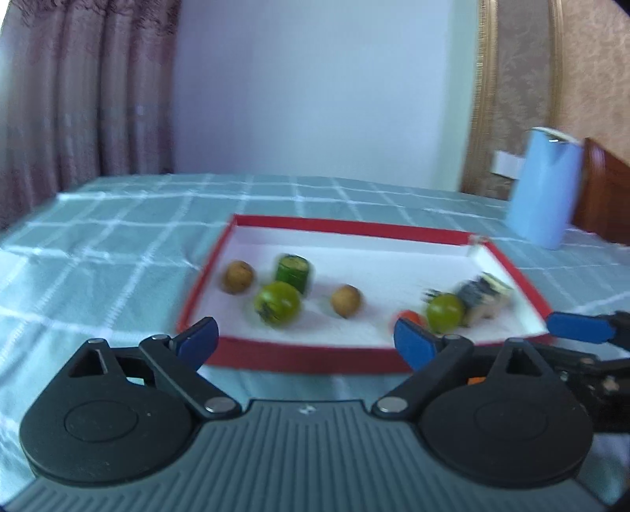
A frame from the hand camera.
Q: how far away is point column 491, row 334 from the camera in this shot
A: 22.1 centimetres
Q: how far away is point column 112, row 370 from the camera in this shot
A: 6.6 centimetres
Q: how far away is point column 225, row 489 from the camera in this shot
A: 3.6 centimetres
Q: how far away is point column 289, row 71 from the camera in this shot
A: 97.2 centimetres
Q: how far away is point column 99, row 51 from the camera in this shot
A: 59.2 centimetres
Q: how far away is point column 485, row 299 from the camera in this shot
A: 21.6 centimetres
